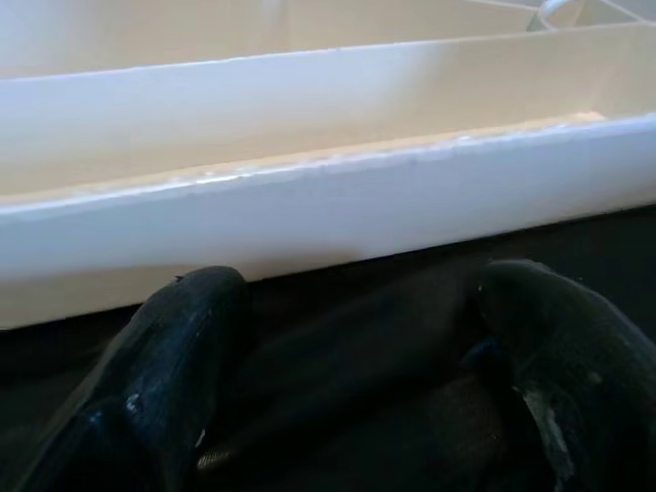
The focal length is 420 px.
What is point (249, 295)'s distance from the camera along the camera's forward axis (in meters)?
0.094

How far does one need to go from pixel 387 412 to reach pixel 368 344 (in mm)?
15

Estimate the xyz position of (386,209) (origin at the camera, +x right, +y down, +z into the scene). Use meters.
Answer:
(0.013, -0.007, 0.094)

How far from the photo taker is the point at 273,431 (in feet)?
0.274

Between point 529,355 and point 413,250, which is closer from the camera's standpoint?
point 529,355

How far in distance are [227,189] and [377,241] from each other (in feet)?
0.141

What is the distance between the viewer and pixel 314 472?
0.078m

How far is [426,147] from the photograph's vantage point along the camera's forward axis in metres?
0.078

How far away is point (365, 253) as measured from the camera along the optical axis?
0.106 meters

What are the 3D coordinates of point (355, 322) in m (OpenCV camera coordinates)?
(0.006, 0.019, 0.098)

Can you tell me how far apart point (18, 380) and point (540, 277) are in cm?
10.5

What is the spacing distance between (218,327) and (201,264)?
19mm

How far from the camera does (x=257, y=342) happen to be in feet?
0.307

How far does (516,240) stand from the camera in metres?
0.116

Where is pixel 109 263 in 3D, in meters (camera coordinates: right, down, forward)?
(-0.043, 0.005, 0.082)

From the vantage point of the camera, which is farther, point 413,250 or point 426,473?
point 413,250

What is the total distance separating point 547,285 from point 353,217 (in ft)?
0.134

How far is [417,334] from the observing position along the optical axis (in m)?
0.097

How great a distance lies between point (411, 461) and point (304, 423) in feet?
0.072

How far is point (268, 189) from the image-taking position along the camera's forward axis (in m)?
0.077
